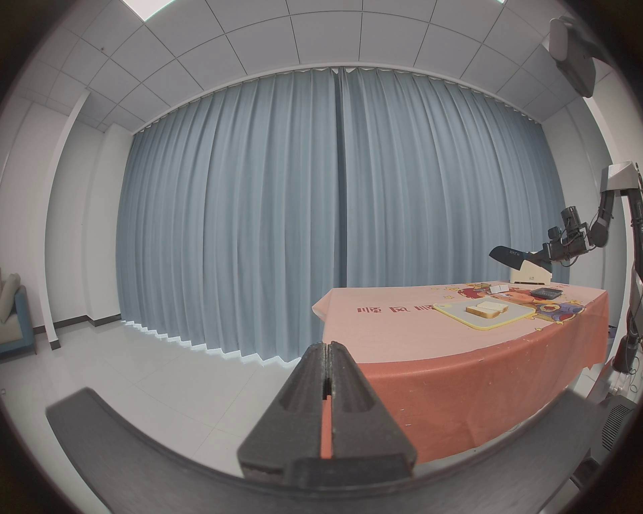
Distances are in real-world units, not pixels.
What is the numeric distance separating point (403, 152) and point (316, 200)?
831 millimetres

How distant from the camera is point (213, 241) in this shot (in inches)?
53.53

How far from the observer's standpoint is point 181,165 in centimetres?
137.4

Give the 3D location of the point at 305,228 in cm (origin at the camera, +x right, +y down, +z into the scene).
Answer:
(-10.6, -20.0, 126.2)

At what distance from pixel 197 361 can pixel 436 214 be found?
2.338 meters

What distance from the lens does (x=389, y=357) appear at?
228 mm

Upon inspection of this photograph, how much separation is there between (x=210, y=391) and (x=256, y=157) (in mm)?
1826

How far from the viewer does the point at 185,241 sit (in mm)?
1368

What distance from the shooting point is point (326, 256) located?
1.253 meters

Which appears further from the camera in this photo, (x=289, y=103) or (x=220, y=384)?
(x=289, y=103)

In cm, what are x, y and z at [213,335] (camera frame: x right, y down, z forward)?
(-99.0, 73.8, 137.3)

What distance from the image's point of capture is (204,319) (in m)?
1.345

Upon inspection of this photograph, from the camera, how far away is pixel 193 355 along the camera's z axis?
4.062 feet

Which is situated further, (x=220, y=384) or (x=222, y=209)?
(x=222, y=209)

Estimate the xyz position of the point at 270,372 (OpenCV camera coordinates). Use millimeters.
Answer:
(-396, 924, 1192)

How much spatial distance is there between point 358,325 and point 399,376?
0.600ft

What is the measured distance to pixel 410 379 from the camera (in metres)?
0.176

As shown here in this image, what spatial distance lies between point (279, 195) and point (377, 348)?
127.9 cm

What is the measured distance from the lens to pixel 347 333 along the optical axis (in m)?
0.324

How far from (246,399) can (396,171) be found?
1940mm

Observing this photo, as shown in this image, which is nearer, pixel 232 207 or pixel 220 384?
pixel 220 384
